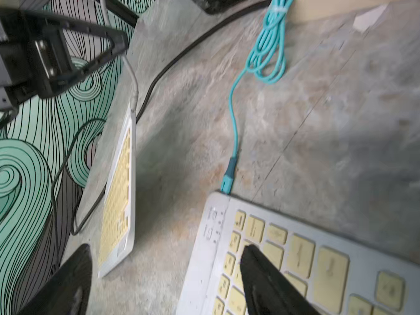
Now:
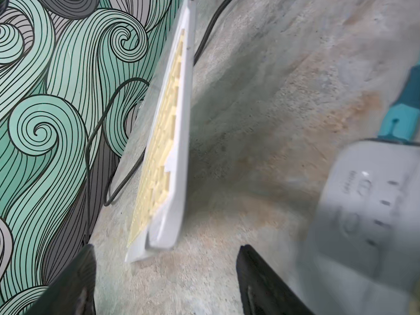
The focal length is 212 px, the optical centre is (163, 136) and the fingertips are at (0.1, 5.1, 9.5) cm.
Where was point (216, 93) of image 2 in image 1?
[155, 145]
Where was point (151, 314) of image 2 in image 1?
[120, 311]
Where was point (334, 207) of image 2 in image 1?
[204, 226]
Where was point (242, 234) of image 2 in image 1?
[171, 244]
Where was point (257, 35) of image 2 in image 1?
[178, 108]
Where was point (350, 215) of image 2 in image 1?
[209, 229]
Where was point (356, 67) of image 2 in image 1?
[217, 148]
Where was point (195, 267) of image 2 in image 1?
[146, 270]
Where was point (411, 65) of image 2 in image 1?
[232, 154]
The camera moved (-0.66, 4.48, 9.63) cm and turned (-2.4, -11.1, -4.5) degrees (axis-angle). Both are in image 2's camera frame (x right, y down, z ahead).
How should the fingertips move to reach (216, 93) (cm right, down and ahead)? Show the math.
In image 1: (155, 145)
Lens distortion: small, but non-square pixels can throw off triangulation
Estimated depth ~ 23.0 cm
Right of the camera ~ 5.8 cm
Down from the camera ~ -4.3 cm
Offset = (right, down, depth) - fingertips = (5.8, -4.3, 23.0) - (0.1, 5.1, 9.5) = (5.7, -9.4, 13.5) cm
Between the fingers? no
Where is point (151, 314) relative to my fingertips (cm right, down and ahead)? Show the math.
In image 1: (120, 311)
Lens distortion: small, but non-square pixels can throw off triangulation
Estimated depth ~ 18.8 cm
Right of the camera ~ -1.0 cm
Down from the camera ~ 14.8 cm
Offset = (right, down, depth) - fingertips = (-1.0, 14.8, 18.8) - (0.1, 5.1, 9.5) = (-1.1, 9.7, 9.3) cm
Between the fingers? no
